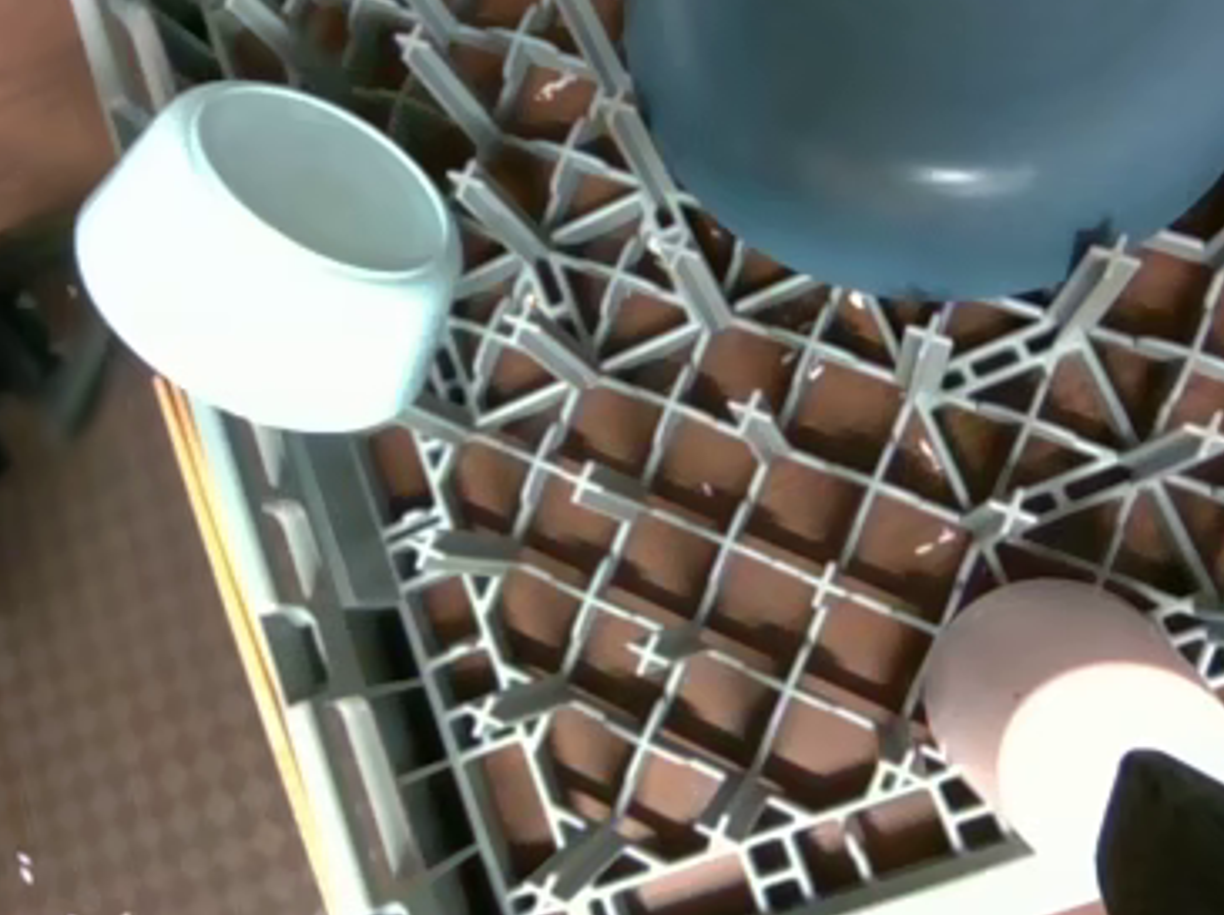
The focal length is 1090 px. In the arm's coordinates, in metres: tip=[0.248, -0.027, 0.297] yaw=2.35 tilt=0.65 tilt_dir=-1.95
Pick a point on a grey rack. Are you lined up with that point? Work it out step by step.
Grey rack: at (612, 584)
Spot straight below the gripper: (793, 686)
Gap right in the picture ≈ -0.066 m
Gap up in the picture ≈ 0.034 m
Picture right, in the arm's axes = (cos(yaw), sin(yaw)) = (cos(2.35), sin(2.35)) = (-0.703, 0.711)
Picture up, in the arm's axes = (-sin(yaw), cos(yaw)) = (-0.711, -0.703)
Move = gap right · picture right + gap up · picture up = -0.066 · (-0.703, 0.711) + 0.034 · (-0.711, -0.703) = (0.022, -0.071) m
Goal = tip + move = (0.248, -0.027) + (0.022, -0.071) = (0.270, -0.098) m
Distance to move = √(0.022² + (-0.071)²) = 0.074 m
Lined up (within 0.02 m)? 0.074 ≥ 0.02, so no
